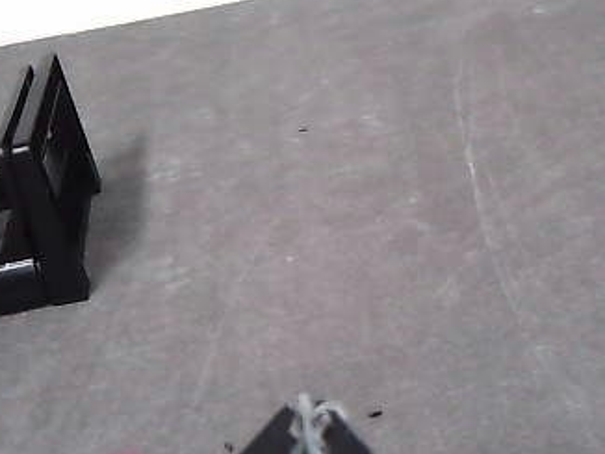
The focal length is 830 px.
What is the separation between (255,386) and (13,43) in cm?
53.0

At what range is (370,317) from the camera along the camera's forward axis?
341mm

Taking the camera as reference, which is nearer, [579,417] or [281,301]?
[579,417]

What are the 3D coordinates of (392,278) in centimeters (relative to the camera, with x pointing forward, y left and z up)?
(36.1, -3.9, -2.3)

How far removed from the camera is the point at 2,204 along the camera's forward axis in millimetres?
452

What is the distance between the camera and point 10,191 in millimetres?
356

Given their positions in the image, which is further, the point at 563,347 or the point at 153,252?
the point at 153,252

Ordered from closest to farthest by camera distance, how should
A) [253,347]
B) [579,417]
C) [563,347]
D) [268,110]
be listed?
[579,417] → [563,347] → [253,347] → [268,110]

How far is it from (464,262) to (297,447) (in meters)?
0.263

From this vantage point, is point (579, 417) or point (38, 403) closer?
point (579, 417)

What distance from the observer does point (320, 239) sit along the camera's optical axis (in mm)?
397

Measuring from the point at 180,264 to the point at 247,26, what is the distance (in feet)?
1.106

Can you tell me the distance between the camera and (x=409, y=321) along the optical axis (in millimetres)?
334

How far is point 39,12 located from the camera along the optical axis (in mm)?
736

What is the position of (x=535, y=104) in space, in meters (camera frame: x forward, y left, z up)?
(0.481, -0.133, 0.070)

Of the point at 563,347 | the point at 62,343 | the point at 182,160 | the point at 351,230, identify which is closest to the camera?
the point at 563,347

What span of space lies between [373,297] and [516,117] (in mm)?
176

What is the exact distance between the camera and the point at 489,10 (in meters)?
0.628

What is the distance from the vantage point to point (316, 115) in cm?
51.7

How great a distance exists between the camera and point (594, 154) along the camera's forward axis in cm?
42.3

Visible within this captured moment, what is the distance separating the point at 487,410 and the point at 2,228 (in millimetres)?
262

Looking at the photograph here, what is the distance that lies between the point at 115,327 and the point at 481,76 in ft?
0.947

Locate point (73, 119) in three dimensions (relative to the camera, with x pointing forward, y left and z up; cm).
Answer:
(45.4, 12.3, 5.8)
